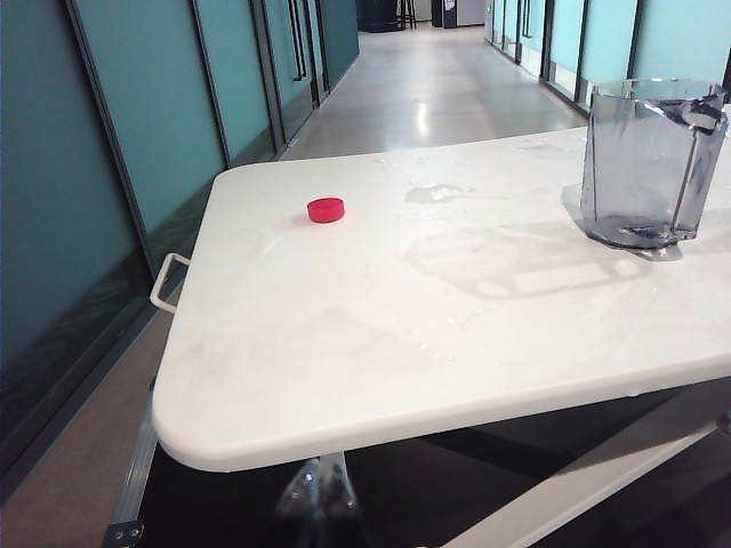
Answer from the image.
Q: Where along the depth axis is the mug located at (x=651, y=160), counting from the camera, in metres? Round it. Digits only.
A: 0.32
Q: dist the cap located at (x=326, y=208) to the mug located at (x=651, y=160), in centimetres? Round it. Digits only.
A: 25
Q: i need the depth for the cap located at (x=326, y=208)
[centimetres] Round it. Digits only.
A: 46
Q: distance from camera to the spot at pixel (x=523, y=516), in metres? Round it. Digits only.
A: 0.45
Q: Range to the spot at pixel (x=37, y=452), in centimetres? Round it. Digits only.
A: 132
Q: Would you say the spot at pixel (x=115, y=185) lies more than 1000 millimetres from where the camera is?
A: yep
